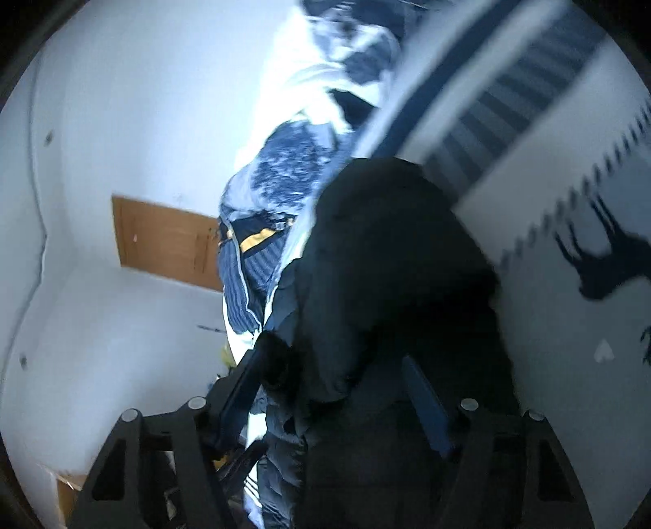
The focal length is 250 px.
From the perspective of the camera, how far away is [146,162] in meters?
1.469

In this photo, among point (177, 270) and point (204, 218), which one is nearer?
point (204, 218)

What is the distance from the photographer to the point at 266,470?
1.287 feet

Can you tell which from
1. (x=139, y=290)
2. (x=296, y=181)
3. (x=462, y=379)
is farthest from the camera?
(x=139, y=290)

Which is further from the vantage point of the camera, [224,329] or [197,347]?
[224,329]

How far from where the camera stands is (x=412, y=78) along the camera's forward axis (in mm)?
302

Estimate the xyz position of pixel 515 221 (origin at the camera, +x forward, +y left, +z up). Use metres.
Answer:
(0.136, -0.131, 0.045)

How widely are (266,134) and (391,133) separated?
44.0cm

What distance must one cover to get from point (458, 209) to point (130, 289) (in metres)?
3.058

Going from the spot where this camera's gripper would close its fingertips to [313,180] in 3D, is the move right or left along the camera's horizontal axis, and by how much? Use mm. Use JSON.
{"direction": "left", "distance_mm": 50}

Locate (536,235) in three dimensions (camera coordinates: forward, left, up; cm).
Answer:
(11.9, -13.5, 3.3)

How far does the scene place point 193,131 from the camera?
1384 mm

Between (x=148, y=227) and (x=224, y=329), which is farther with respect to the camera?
(x=224, y=329)

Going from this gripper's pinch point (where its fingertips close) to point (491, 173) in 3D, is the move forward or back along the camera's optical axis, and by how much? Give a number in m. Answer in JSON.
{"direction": "forward", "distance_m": 0.031}

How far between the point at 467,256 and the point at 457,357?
62 mm

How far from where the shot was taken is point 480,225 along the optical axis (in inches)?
6.57

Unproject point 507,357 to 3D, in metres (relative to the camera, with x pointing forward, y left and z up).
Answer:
(0.122, -0.111, -0.044)

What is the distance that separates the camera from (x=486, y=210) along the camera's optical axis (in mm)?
163

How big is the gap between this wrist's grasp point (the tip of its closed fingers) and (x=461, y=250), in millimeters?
103

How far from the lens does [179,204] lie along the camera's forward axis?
1842mm

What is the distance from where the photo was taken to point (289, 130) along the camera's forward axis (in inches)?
22.71

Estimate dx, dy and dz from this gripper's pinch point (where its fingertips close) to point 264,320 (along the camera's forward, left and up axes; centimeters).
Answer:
(86.0, 26.9, -10.4)

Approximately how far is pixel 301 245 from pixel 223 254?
53.3 centimetres

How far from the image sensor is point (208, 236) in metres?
2.152

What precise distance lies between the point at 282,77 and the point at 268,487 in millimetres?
1011

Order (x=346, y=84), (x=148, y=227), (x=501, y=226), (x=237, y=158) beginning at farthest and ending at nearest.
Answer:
(x=148, y=227) → (x=237, y=158) → (x=346, y=84) → (x=501, y=226)

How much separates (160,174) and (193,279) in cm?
132.4
